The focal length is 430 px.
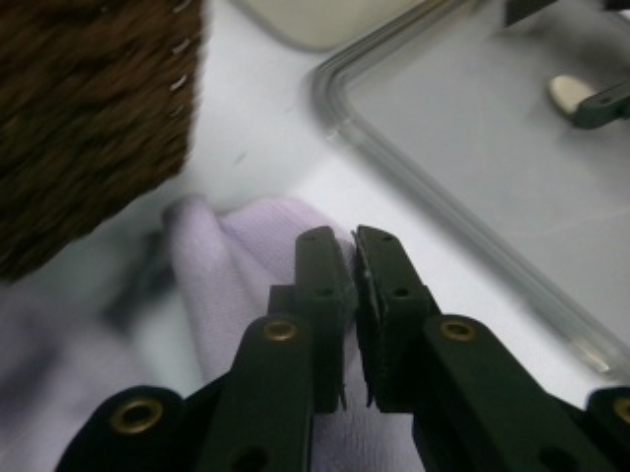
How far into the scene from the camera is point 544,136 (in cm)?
22.7

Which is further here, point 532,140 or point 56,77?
point 532,140

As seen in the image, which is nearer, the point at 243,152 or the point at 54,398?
the point at 54,398

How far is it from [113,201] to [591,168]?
9.15 inches

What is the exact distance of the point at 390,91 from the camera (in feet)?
0.661

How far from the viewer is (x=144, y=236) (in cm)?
12.9

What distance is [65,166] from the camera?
9.7cm

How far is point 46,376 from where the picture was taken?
99 mm

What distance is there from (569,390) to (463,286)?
5.2cm

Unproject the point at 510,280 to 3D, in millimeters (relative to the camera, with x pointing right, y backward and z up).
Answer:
(77, -170, -17)

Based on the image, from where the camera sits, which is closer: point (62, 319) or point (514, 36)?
point (62, 319)

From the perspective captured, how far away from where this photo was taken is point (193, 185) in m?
0.143

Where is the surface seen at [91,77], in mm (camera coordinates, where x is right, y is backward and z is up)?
(-45, -84, 32)

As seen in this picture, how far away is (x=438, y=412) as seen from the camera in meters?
0.066

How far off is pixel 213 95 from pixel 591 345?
0.176 m

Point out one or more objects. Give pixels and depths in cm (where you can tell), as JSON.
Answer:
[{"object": "clear tray", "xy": [518, 286]}, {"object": "white table", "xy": [262, 118], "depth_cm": 16.8}, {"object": "small white disc", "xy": [567, 93], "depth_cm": 24.9}, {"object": "brown wicker basket", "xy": [24, 128], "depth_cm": 8.1}, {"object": "crumpled lilac cloth", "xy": [223, 266], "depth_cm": 10.4}]

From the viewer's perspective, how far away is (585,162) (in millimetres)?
229

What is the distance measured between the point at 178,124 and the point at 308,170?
56 mm
